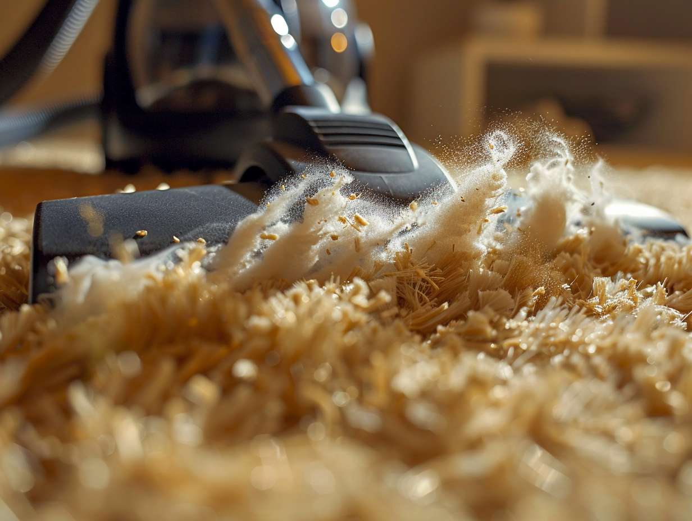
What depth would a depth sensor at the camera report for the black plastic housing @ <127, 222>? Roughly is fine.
44 cm
